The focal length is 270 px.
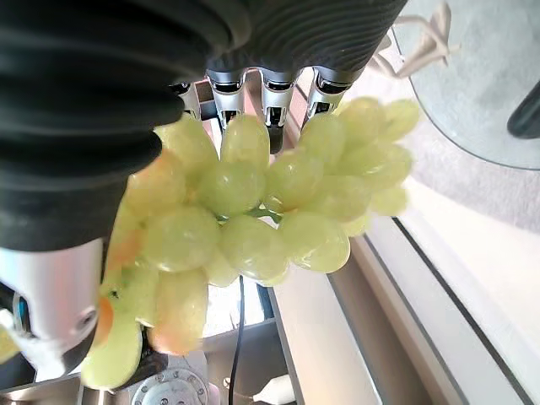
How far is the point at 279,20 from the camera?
2.76 inches

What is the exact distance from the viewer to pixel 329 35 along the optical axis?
7.9cm

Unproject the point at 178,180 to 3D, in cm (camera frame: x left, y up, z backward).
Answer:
(2.6, 1.1, -8.6)

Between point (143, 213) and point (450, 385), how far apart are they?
4.455 feet

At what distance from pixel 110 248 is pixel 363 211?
0.081 metres

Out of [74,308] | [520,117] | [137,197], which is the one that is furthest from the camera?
[520,117]

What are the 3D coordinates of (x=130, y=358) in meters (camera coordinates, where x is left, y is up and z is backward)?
(0.041, -0.046, -0.087)

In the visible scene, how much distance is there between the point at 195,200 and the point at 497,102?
2.129 feet

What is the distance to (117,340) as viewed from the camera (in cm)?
8.0

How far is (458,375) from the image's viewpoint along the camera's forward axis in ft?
3.316

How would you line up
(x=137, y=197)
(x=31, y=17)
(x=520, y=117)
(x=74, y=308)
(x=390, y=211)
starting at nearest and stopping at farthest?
(x=31, y=17) → (x=74, y=308) → (x=137, y=197) → (x=390, y=211) → (x=520, y=117)

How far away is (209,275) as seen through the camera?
0.296 feet

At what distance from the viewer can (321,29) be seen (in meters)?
0.076

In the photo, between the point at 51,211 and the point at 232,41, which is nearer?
the point at 51,211

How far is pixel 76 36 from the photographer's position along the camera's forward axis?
4.0 centimetres

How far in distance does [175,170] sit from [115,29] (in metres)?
0.046

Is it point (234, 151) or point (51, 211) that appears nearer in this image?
point (51, 211)

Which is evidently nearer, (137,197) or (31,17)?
(31,17)

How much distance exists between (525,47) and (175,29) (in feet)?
2.063

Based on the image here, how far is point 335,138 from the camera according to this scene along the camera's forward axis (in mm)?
99

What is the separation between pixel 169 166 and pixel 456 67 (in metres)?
0.700

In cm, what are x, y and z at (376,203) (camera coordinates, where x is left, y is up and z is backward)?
(-4.5, 0.5, -10.0)

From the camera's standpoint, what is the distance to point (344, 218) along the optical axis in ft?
0.305
